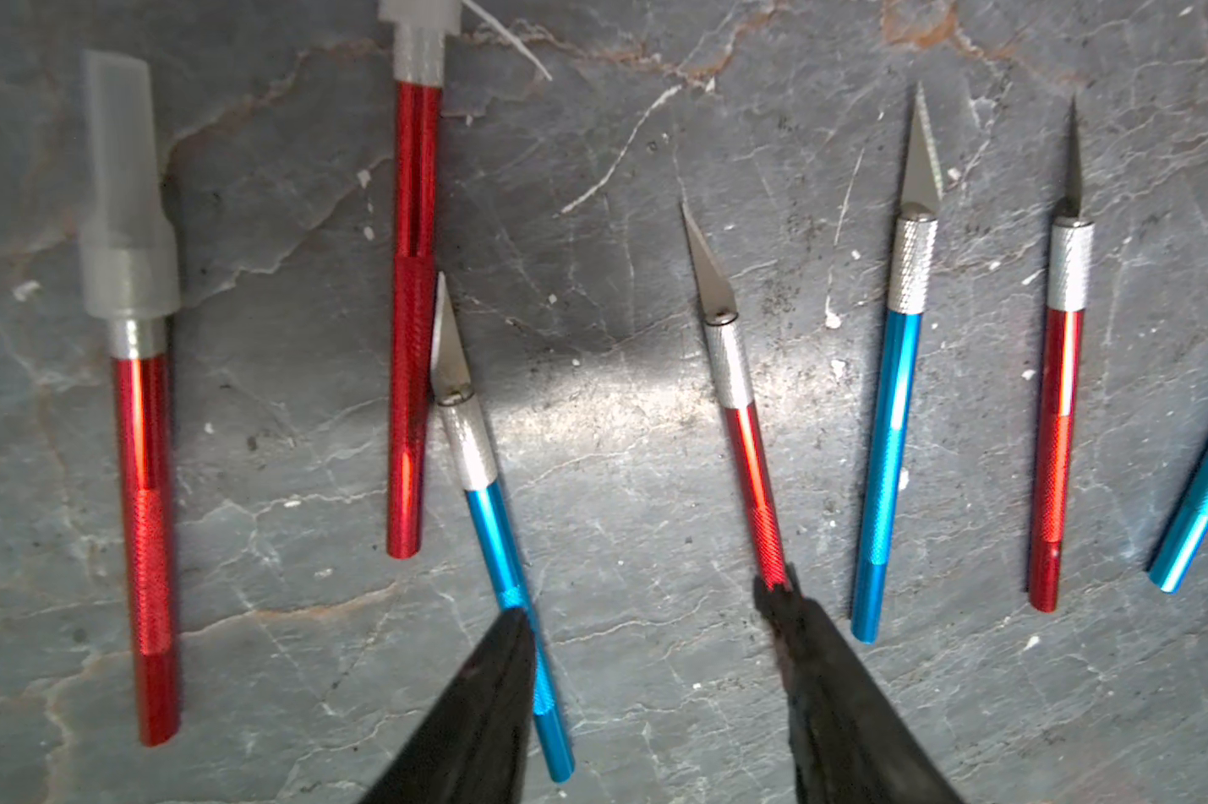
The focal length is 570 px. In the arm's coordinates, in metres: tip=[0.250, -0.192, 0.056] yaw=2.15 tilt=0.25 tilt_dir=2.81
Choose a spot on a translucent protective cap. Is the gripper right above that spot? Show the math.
Translucent protective cap: at (128, 236)
Going straight down, the gripper lands at: (623, 485)
Gap right in the image ≈ -0.082 m
Gap up in the image ≈ 0.062 m
Image right, in the arm's axes = (cos(yaw), sin(yaw)) = (cos(2.15), sin(2.15)) = (-0.547, 0.837)
Image up, in the arm's axes = (-sin(yaw), cos(yaw)) = (-0.837, -0.547)
Move = gap right * image right + gap up * image up = -0.082 * (-0.547, 0.837) + 0.062 * (-0.837, -0.547) = (-0.007, -0.103) m
Goal = tip + move = (0.250, -0.192) + (-0.007, -0.103) = (0.243, -0.295) m
Length of the move = sqrt((-0.007)^2 + (-0.103)^2) = 0.103 m
Lined up (within 0.02 m)? 0.103 >= 0.02, so no
